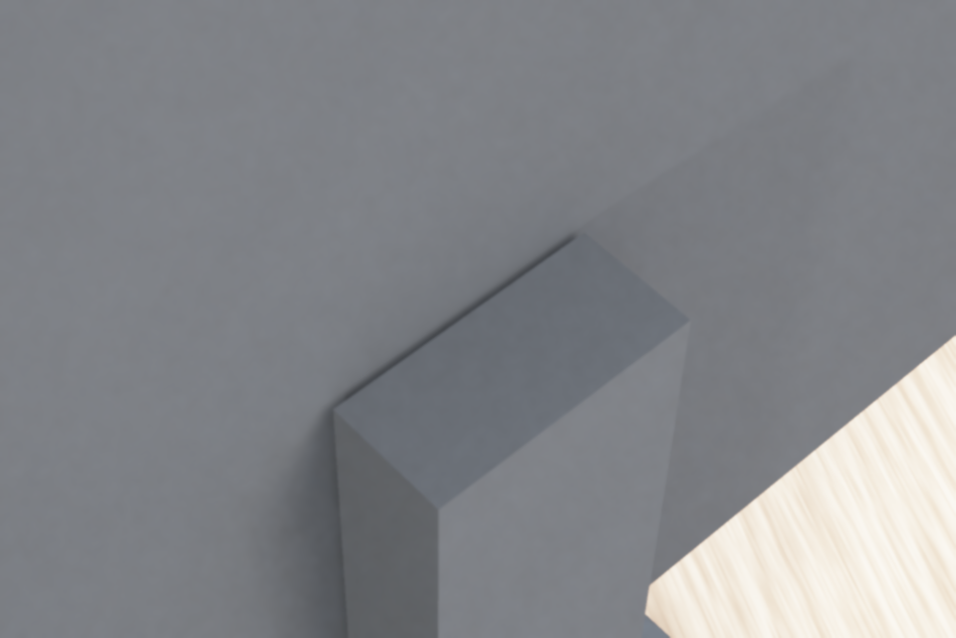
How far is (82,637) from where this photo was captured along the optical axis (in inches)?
12.78

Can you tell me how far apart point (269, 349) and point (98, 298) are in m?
0.042

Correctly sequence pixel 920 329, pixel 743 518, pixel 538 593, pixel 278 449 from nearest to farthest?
pixel 278 449, pixel 538 593, pixel 920 329, pixel 743 518

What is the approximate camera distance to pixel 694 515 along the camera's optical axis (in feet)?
1.597

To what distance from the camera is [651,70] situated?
0.341 meters

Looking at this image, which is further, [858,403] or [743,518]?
[743,518]

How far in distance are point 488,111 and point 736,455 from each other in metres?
0.188

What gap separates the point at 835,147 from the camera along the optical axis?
0.412m

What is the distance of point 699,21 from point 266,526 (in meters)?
0.108

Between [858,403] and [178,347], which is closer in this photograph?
[178,347]

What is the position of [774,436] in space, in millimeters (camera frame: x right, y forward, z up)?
(69, 491, -27)

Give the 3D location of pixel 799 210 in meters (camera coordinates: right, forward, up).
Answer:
(0.064, 0.419, 0.021)

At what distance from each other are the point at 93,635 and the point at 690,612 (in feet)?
1.087

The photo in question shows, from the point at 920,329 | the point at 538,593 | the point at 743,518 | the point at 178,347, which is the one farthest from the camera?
the point at 743,518

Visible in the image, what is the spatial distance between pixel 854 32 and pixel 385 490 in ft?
0.414

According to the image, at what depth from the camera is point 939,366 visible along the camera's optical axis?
69.0cm

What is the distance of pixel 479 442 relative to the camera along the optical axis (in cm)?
32.9

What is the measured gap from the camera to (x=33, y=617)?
311mm

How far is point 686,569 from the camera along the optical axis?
64.1 cm

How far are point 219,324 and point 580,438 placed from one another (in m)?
0.072

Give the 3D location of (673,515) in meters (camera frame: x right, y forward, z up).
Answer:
(0.044, 0.477, -0.044)

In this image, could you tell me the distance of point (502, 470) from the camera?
1.079 feet
